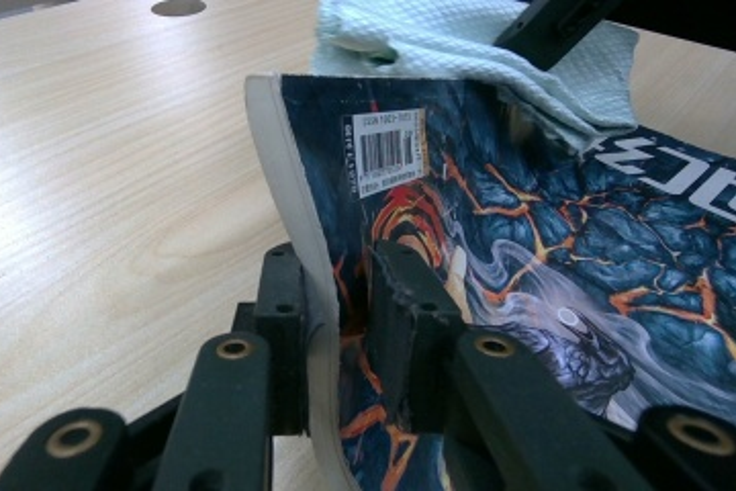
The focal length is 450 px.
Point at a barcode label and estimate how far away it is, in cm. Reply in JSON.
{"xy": [385, 136], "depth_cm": 10.9}
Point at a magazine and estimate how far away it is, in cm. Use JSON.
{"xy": [577, 246], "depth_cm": 17.8}
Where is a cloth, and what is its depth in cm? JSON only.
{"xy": [385, 37], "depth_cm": 16.5}
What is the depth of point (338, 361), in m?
0.09
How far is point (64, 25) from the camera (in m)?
0.37
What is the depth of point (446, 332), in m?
0.07
